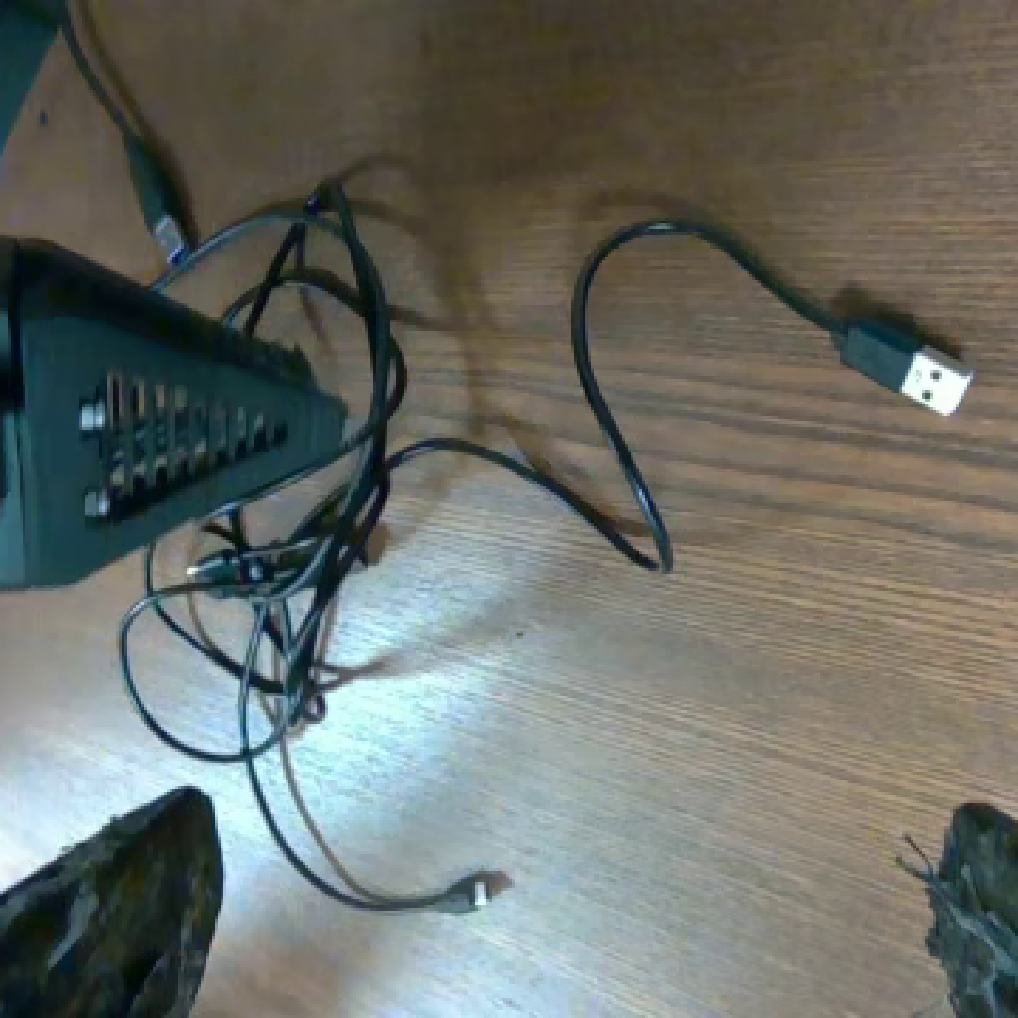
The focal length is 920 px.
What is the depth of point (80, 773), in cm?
46.9
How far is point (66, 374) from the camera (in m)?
0.193
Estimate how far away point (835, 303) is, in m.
0.225
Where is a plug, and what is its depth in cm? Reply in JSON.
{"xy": [883, 349], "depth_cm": 21.6}
